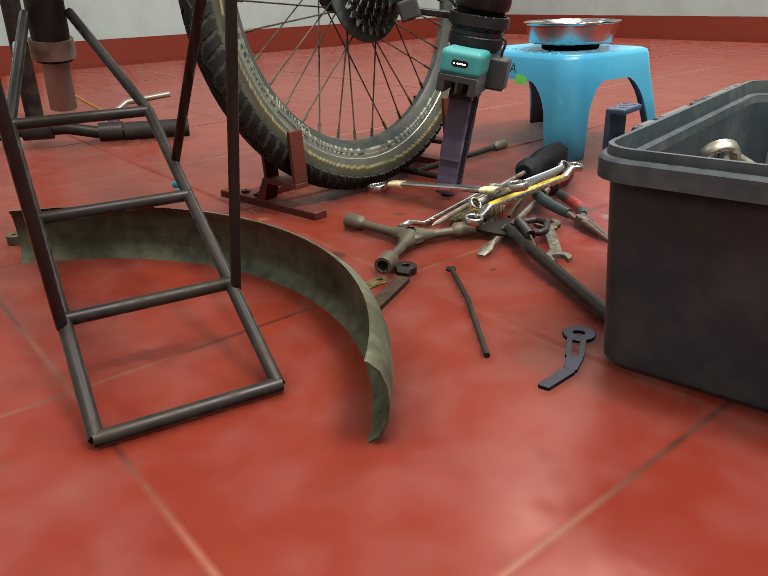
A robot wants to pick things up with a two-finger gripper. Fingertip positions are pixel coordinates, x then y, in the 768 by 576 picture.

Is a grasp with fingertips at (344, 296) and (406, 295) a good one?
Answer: No

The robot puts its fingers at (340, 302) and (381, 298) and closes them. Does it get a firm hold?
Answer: No

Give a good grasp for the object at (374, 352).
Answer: [[350, 343], [396, 339]]

